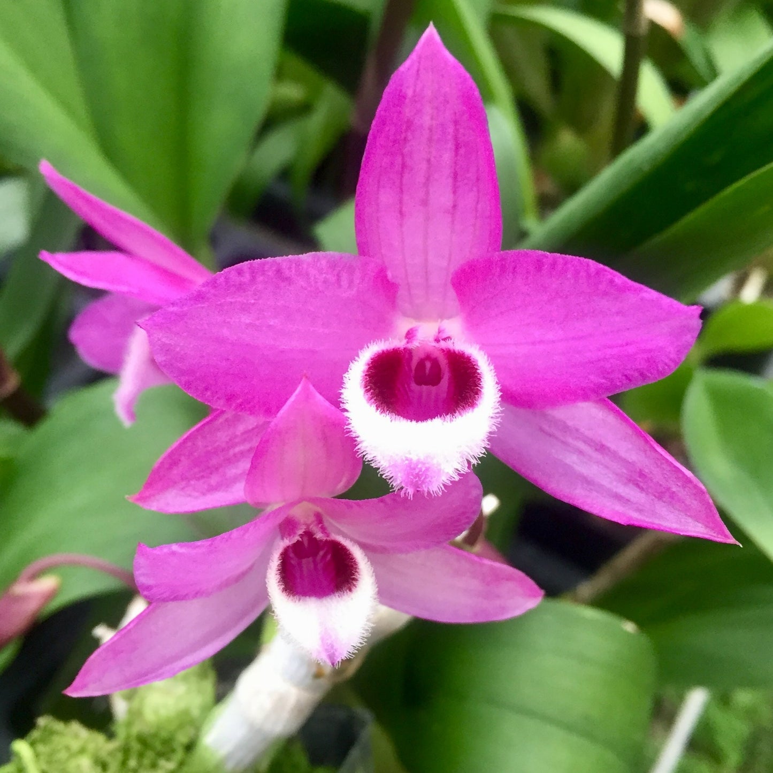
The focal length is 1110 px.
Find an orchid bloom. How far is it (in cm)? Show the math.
Position in the image: (442, 333)
Endpoints: (229, 268), (729, 537)
Size in pixels = sqrt((729 - 229)^2 + (537 - 268)^2) = 568 px
Real size: about 5.8 cm
Distance from the camera = focal length * real size / size in pixels = 1110 * 5.8 / 568 = 11.3 cm
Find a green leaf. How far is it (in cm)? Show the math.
Position in the image: (598, 52)
Endpoints: (498, 7), (672, 104)
Size in pixels = sqrt((672 - 498)^2 + (104 - 7)^2) = 199 px
Real size: about 3.6 cm
Distance from the camera = focal length * real size / size in pixels = 1110 * 3.6 / 199 = 20.1 cm
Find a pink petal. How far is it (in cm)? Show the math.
Position in the image: (429, 181)
Endpoints: (425, 318), (434, 28)
Size in pixels = sqrt((434 - 425)^2 + (318 - 28)^2) = 290 px
Real size: about 3.0 cm
Distance from the camera = focal length * real size / size in pixels = 1110 * 3.0 / 290 = 11.5 cm
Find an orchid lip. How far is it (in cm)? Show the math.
Position in the image: (422, 407)
Endpoints: (420, 326), (423, 491)
Size in pixels = sqrt((423 - 420)^2 + (491 - 326)^2) = 165 px
Real size: about 1.7 cm
Distance from the camera = focal length * real size / size in pixels = 1110 * 1.7 / 165 = 11.4 cm
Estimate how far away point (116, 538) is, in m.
0.152
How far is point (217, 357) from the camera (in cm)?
10.8
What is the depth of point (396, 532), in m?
0.115
